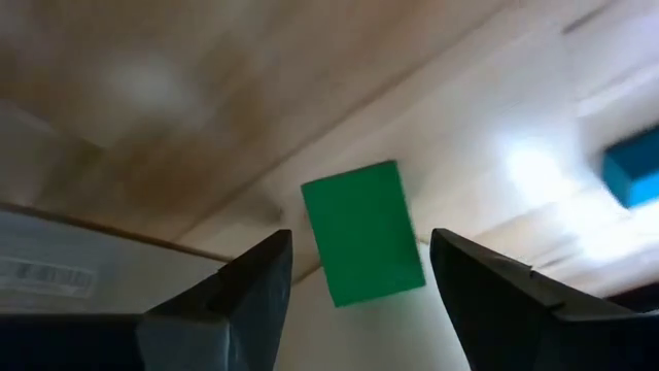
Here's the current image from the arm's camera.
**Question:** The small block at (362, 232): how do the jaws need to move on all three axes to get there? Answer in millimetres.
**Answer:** left 2, up 7, back 5

